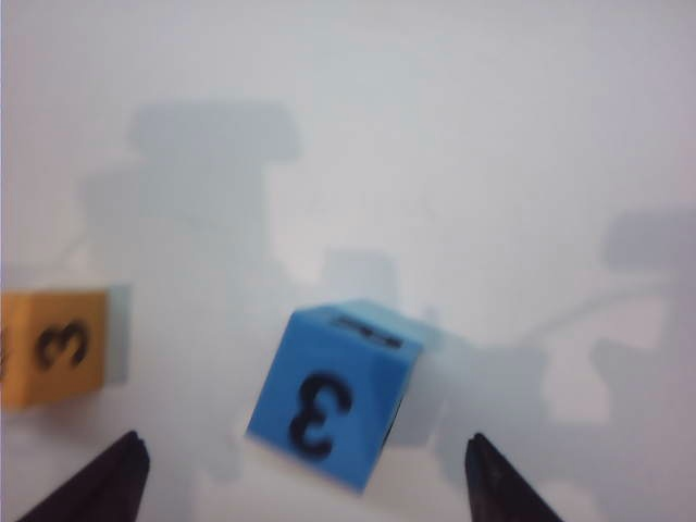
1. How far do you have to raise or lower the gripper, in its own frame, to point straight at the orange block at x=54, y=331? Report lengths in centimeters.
down by 7 centimeters
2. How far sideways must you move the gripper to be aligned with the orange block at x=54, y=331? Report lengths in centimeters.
left by 14 centimeters
